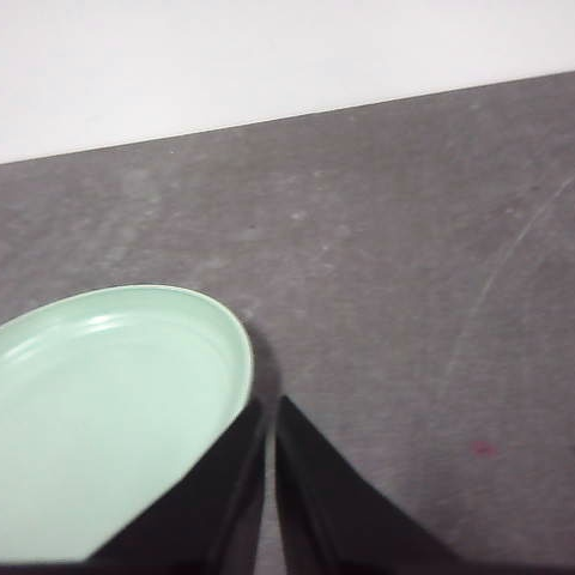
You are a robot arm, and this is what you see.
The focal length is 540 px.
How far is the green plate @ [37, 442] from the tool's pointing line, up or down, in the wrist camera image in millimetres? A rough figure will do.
Down 115 mm
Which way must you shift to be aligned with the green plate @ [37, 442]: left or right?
Left
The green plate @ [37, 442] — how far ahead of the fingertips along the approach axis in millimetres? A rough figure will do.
Approximately 141 mm
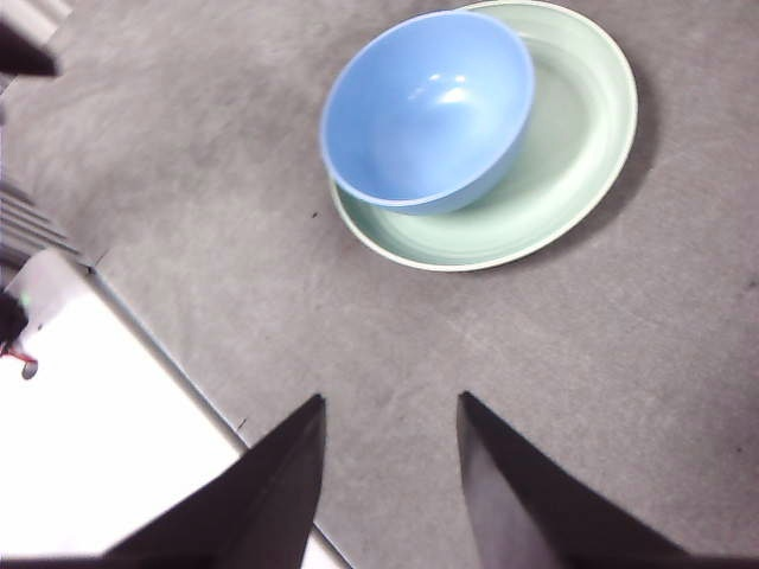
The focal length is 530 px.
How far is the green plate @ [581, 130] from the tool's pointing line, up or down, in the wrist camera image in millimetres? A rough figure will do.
Up 39 mm
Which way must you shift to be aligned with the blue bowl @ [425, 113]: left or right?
Right
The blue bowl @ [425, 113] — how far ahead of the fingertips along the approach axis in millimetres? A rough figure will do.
Approximately 291 mm
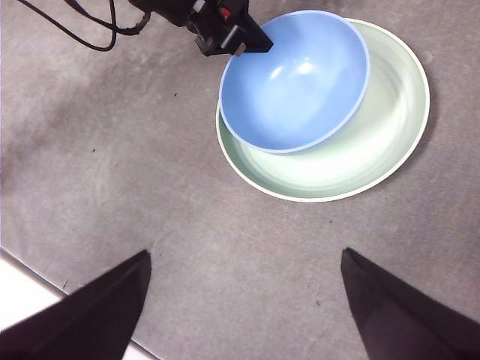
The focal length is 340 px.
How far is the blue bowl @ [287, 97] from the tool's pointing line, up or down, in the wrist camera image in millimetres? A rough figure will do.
Up 23 mm
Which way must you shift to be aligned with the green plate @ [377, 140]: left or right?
Right
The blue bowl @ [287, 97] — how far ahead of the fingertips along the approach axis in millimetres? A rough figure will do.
Approximately 263 mm
